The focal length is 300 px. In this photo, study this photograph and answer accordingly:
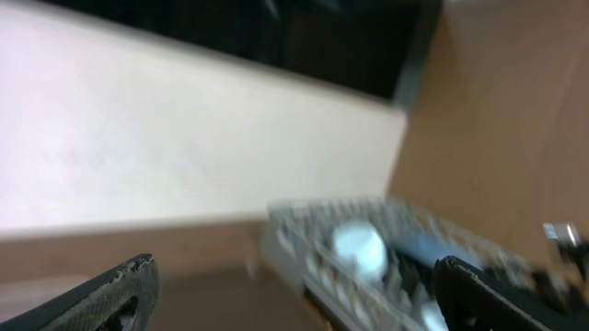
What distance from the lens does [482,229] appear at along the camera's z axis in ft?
2.925

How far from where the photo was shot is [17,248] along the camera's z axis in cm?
48.9

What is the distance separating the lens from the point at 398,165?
44.02 inches

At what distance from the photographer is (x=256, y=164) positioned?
784 mm

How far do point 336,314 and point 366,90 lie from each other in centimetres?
74.8

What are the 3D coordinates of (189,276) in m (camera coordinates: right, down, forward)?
(-0.187, 0.193, 0.517)

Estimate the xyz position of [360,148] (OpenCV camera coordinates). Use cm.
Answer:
(21.4, -5.8, 101.1)

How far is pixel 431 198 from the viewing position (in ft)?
3.335

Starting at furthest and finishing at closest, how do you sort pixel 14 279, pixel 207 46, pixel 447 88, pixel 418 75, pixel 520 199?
pixel 418 75 > pixel 447 88 > pixel 520 199 > pixel 207 46 > pixel 14 279

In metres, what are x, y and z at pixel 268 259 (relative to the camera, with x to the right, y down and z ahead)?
(-0.059, 0.195, 0.620)

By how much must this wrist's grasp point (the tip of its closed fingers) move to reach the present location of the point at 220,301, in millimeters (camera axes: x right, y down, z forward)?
(-122, 185, 383)

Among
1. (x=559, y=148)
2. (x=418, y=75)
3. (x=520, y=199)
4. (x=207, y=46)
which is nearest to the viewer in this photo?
(x=207, y=46)

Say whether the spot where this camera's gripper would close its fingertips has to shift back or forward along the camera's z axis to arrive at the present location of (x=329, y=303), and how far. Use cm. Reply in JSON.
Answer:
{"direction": "forward", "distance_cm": 38.3}

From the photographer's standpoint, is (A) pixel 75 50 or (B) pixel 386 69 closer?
(A) pixel 75 50

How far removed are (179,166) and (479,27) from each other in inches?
37.54

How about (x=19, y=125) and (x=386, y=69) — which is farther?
(x=386, y=69)

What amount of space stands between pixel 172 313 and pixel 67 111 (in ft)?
1.290

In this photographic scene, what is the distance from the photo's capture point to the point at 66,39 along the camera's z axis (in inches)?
19.43

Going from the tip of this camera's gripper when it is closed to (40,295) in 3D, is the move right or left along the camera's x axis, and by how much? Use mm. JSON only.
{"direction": "left", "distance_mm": 354}

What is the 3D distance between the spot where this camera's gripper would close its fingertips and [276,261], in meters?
0.531

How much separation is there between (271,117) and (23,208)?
1.717ft

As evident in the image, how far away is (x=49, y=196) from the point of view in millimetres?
540

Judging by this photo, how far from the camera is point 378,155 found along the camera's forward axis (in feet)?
3.545

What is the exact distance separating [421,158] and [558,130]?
0.379 meters

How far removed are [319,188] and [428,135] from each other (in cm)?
42.7

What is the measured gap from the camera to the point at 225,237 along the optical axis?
0.674 metres

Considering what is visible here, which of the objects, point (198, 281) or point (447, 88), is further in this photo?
point (447, 88)
